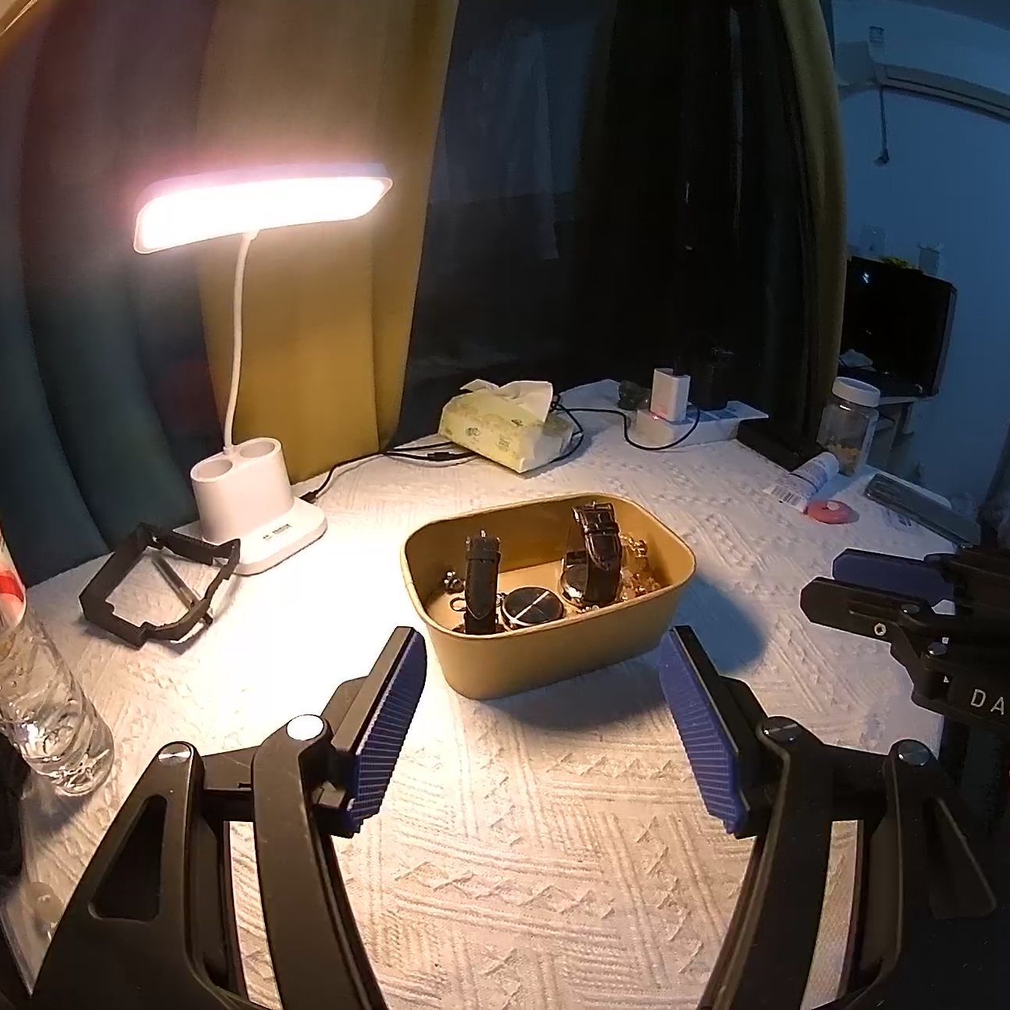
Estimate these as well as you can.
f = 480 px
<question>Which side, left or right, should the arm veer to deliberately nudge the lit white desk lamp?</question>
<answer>left</answer>
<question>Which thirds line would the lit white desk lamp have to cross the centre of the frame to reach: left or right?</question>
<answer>right</answer>
